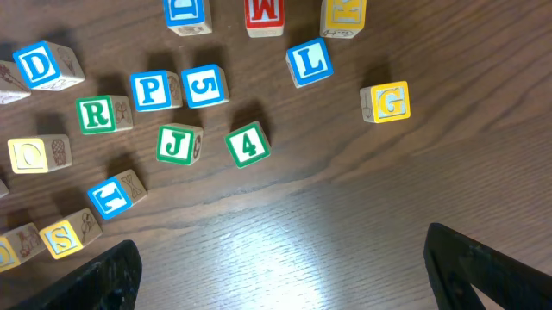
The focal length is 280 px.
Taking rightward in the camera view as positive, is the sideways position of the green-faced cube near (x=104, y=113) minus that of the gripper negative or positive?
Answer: Negative.
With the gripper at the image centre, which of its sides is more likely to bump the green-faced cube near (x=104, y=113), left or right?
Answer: Left.
